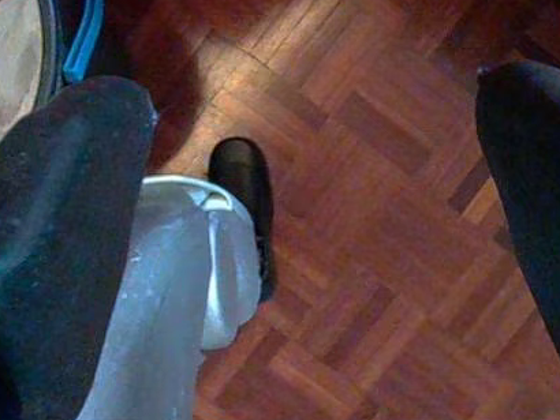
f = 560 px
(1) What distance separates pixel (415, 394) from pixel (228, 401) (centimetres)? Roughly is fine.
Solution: ~24 centimetres
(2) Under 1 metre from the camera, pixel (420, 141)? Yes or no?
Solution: yes
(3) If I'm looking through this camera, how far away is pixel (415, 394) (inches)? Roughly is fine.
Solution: ~28 inches
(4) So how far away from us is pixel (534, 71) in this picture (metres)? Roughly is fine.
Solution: ~0.08 metres
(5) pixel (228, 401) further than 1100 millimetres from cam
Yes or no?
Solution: no
